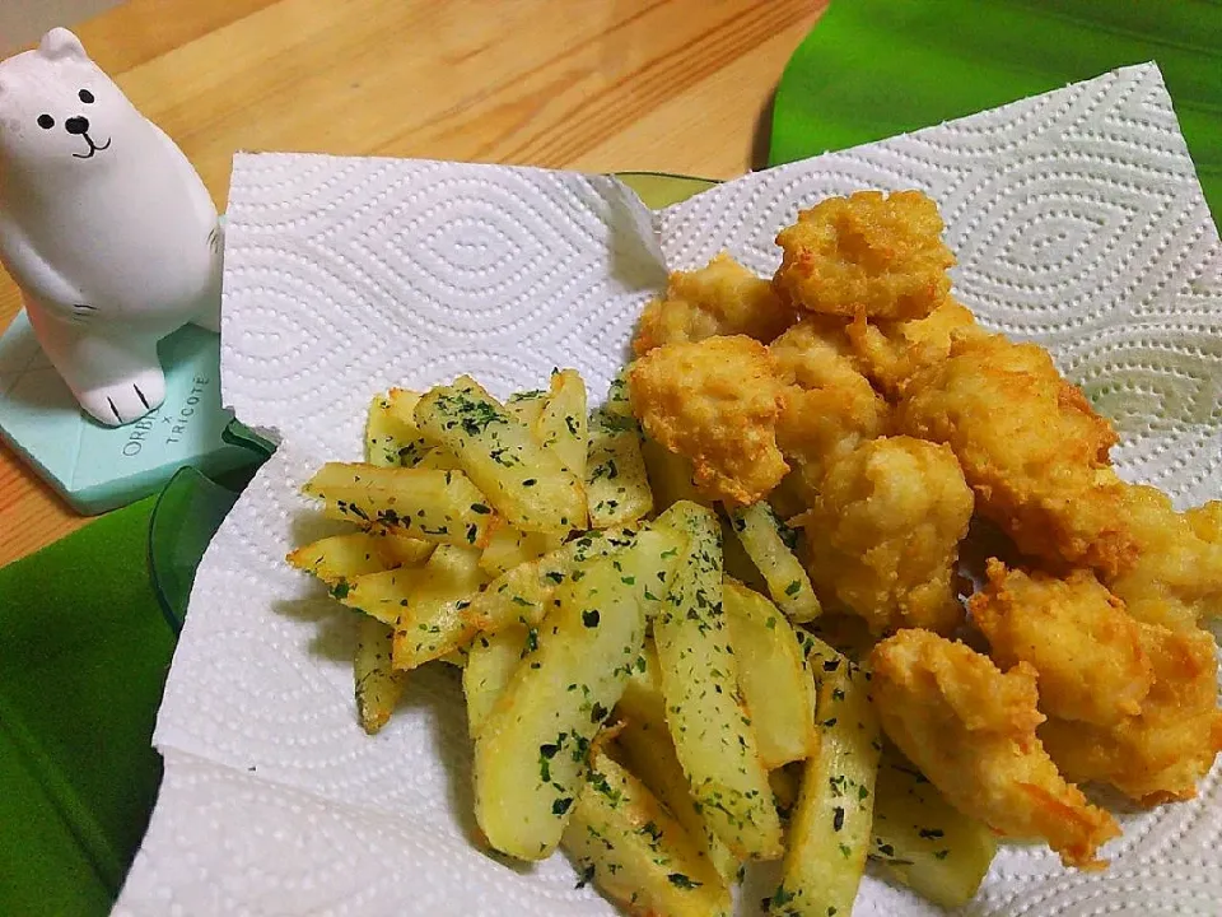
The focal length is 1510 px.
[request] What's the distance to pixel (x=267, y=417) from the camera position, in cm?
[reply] 34 cm
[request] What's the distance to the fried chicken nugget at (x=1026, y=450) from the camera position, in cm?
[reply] 31 cm
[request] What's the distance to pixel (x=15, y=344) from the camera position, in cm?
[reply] 42 cm
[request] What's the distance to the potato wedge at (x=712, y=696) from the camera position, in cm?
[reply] 29 cm
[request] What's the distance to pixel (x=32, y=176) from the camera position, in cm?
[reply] 35 cm
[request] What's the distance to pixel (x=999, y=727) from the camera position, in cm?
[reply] 28 cm
